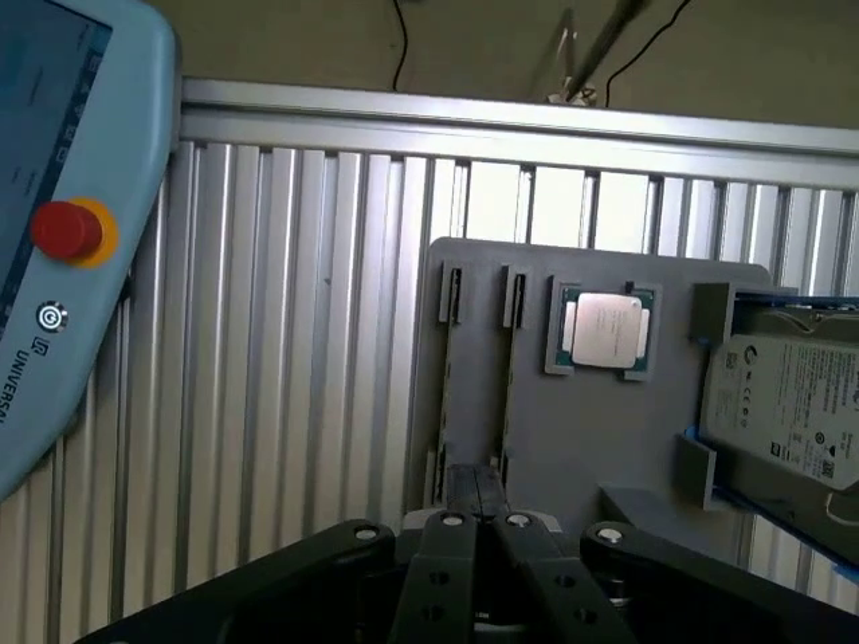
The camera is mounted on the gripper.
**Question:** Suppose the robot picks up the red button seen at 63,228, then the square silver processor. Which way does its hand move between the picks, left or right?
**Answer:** right

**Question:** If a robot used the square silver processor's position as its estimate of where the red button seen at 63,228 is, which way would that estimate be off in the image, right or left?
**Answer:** right

